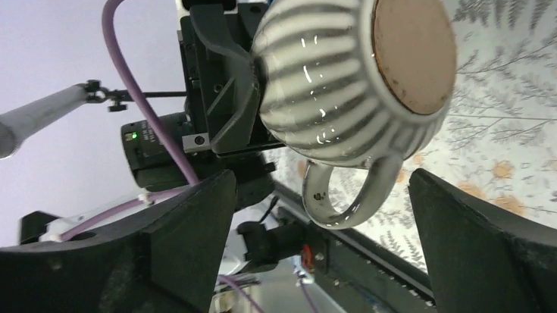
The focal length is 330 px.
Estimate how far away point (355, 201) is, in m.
0.151
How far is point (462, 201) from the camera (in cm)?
9.9
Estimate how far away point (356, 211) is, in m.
0.150
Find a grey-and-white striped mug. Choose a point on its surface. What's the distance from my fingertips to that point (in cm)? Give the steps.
Where the fingertips would meet: at (322, 175), depth ~ 14.9 cm
Grey-and-white striped mug: at (353, 47), depth ~ 12.2 cm
Ahead = object depth - fingertip depth = 12.2 - 14.9 = -2.7 cm
Right of the fingertips ~ 1.2 cm
Down from the fingertips ~ -5.1 cm
Straight-line distance = sqrt(ahead**2 + right**2 + down**2) = sqrt((-2.7)**2 + 1.2**2 + (-5.1)**2) = 5.9 cm
